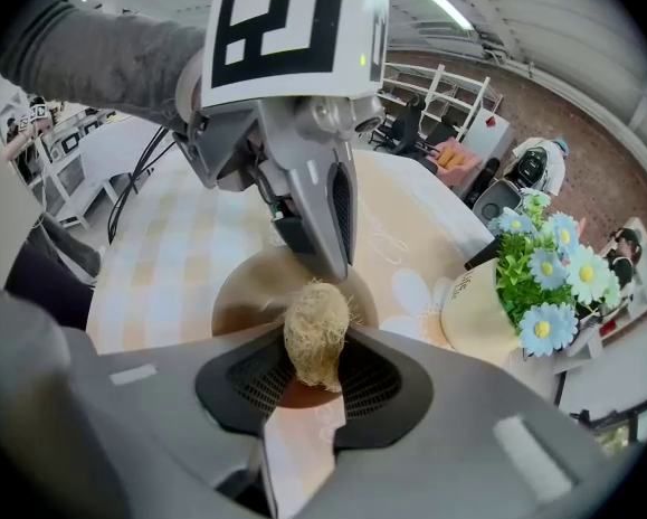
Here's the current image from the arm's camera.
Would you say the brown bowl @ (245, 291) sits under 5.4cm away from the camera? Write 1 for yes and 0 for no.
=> 0
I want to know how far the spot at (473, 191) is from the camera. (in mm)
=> about 1889mm
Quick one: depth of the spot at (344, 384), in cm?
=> about 9cm
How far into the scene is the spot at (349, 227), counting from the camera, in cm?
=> about 14cm
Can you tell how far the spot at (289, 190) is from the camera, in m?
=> about 0.07m
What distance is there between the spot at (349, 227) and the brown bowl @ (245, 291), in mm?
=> about 97mm
